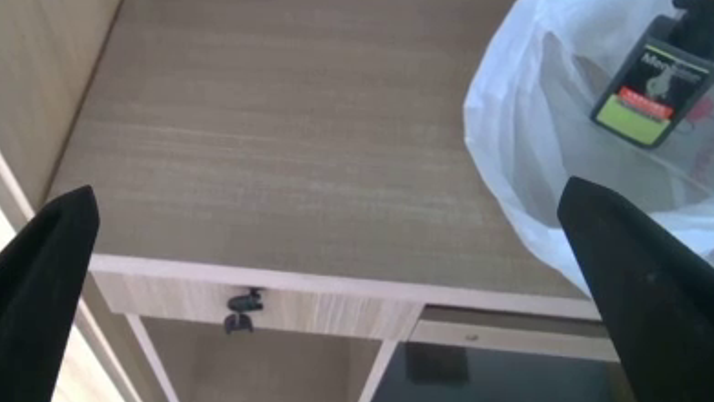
line length the surface at [132, 211] to the surface at [156, 183]: 1.2 inches
line length the surface at [541, 79] to the surface at [134, 304]: 16.5 inches
line length the surface at [168, 37] to the surface at [678, 147]: 18.2 inches
the surface at [168, 37] distance to camera: 22.2 inches
the surface at [156, 183] depth (from camera): 18.3 inches
